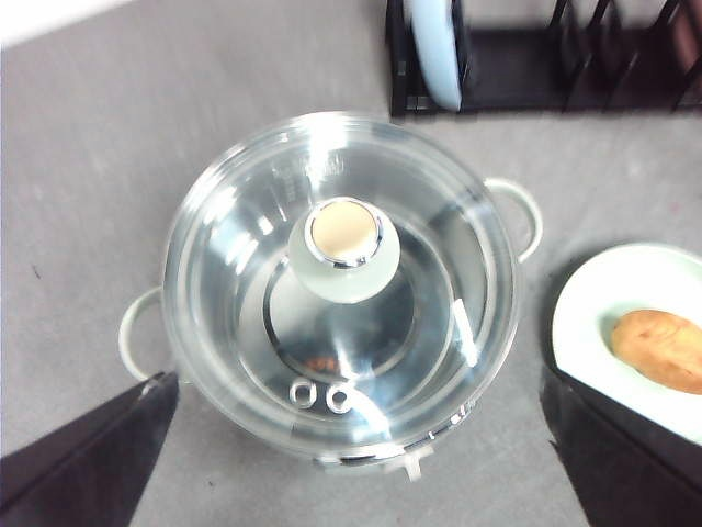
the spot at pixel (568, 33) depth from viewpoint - 54.9 cm.
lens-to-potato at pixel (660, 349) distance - 42.1 cm.
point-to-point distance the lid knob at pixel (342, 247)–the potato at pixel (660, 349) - 30.5 cm.
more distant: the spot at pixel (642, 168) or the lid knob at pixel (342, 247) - The spot at pixel (642, 168).
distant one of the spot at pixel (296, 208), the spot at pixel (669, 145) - The spot at pixel (669, 145).
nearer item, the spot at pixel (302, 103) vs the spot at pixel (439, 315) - The spot at pixel (439, 315).
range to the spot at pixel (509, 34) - 58.8 cm.
